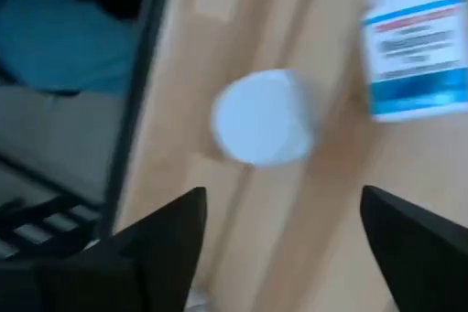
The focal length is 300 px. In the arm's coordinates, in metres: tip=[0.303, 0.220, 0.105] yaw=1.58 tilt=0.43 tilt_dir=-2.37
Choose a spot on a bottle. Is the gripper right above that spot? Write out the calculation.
Bottle: pixel (416, 32)
Going straight down, the gripper lands at: (320, 167)
Error right in the picture: about 0.052 m
Error up in the picture: about 0.076 m
Picture right, in the arm's axes = (cos(yaw), sin(yaw)) = (cos(1.58), sin(1.58)) = (-0.009, 1.000)
Picture up, in the arm's axes = (-sin(yaw), cos(yaw)) = (-1.000, -0.009)
Move = error right * picture right + error up * picture up = 0.052 * (-0.009, 1.000) + 0.076 * (-1.000, -0.009) = (-0.076, 0.051) m
Goal = tip + move = (0.303, 0.220) + (-0.076, 0.051) = (0.227, 0.271) m
Distance to move = sqrt((-0.076)^2 + 0.051^2) = 0.092 m
Lined up (within 0.02 m)? 0.092 >= 0.02, so no
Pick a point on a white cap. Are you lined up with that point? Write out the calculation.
White cap: pixel (261, 128)
Going straight down, the gripper lands at: (320, 167)
Error right in the picture: about -0.017 m
Error up in the picture: about 0.027 m
Picture right, in the arm's axes = (cos(yaw), sin(yaw)) = (cos(1.58), sin(1.58)) = (-0.009, 1.000)
Picture up, in the arm's axes = (-sin(yaw), cos(yaw)) = (-1.000, -0.009)
Move = error right * picture right + error up * picture up = -0.017 * (-0.009, 1.000) + 0.027 * (-1.000, -0.009) = (-0.027, -0.017) m
Goal = tip + move = (0.303, 0.220) + (-0.027, -0.017) = (0.276, 0.203) m
Distance to move = sqrt((-0.027)^2 + (-0.017)^2) = 0.032 m
Lined up (within 0.02 m)? 0.032 >= 0.02, so no
